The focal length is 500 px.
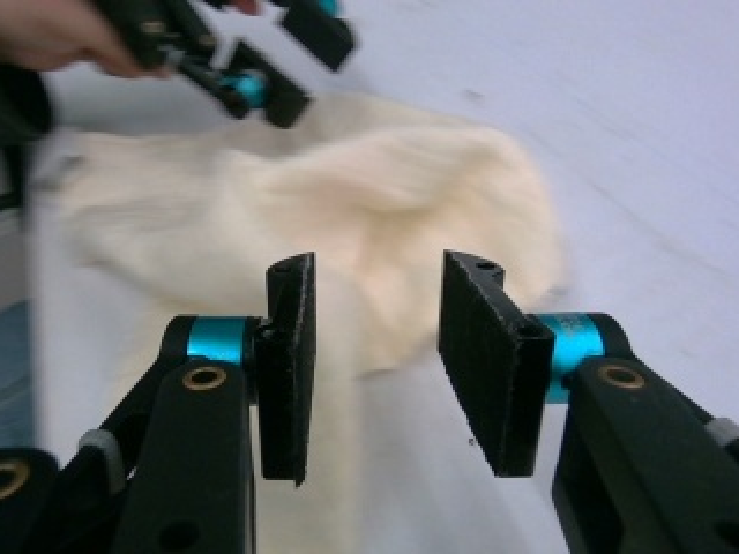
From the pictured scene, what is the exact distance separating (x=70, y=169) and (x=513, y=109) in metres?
0.265

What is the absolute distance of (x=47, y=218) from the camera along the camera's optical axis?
27.5 cm

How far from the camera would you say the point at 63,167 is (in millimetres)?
301

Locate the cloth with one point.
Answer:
[347, 208]

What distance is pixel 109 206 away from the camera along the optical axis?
27.2 cm

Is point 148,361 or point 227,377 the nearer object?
point 227,377

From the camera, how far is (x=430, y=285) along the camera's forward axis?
203mm

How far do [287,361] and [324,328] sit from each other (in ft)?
0.400

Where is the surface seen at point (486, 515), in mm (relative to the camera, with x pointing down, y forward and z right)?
(74, 158, 36)

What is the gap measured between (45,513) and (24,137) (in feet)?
1.015

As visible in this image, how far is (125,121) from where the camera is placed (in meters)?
0.321

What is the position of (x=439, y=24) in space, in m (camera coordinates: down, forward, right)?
(-0.167, 0.334, 0.046)

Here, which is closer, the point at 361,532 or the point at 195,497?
the point at 195,497

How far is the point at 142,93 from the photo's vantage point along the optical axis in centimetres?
33.8

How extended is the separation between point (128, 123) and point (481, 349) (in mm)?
315

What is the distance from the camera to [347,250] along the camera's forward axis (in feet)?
0.678

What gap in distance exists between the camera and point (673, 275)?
0.660 ft

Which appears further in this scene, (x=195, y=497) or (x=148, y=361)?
(x=148, y=361)
